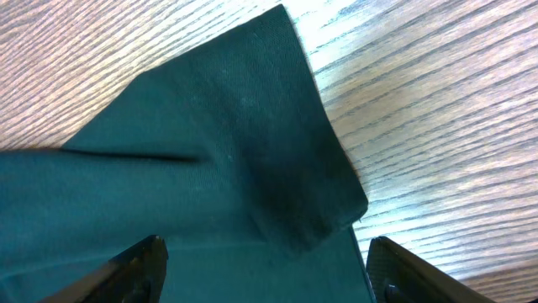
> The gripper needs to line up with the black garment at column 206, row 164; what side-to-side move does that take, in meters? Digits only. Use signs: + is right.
-0.043
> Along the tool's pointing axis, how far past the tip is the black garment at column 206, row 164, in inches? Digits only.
3.8
